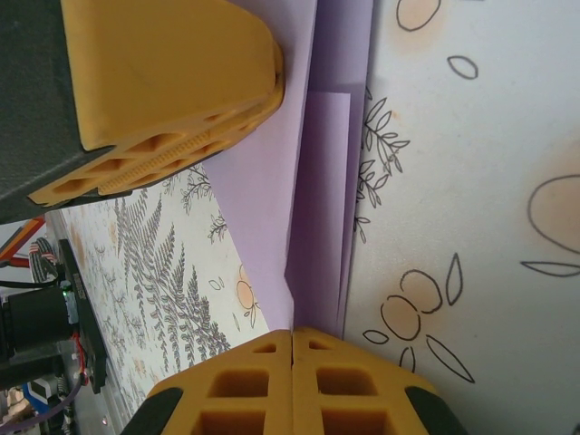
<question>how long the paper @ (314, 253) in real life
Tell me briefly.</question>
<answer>Based on the photo, the length of the paper @ (314, 253) is estimated at 2.2 in.</answer>
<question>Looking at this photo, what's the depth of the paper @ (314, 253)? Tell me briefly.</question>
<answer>The distance between the lens and the paper @ (314, 253) is 3.4 in.</answer>
